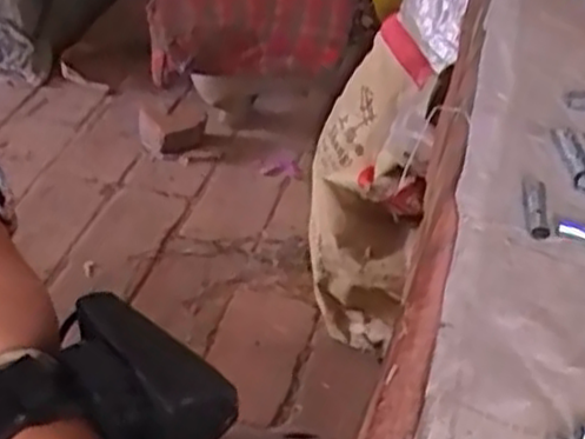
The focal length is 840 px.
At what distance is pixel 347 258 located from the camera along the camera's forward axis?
86.4 centimetres

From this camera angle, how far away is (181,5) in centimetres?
100.1

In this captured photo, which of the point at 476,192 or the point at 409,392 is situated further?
the point at 476,192

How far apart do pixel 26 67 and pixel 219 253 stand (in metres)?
0.42

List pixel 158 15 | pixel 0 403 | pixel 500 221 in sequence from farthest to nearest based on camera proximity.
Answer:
pixel 158 15 → pixel 500 221 → pixel 0 403

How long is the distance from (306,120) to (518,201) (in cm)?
77.3

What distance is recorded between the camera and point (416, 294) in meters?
0.42

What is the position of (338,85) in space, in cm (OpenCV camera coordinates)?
(6.2, -18.0, 111.5)

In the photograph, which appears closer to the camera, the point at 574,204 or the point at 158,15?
the point at 574,204

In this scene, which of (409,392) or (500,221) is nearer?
(409,392)

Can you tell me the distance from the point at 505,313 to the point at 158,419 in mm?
194

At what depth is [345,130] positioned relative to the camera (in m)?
1.00

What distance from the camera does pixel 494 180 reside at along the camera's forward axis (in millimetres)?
473

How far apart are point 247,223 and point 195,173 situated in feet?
0.37

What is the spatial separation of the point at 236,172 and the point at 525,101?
658 millimetres

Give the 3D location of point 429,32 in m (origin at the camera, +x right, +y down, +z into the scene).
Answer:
(0.134, -0.185, 0.812)

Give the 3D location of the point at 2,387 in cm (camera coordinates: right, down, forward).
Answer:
(-9.1, 5.3, 27.2)

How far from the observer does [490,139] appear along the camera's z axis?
494 mm

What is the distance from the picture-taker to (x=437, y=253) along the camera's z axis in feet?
1.43

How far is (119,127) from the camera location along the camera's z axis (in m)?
1.17

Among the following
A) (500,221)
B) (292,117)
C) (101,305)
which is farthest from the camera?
(292,117)

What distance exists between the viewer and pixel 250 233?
3.540 feet

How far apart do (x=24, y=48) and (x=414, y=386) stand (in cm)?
98.4
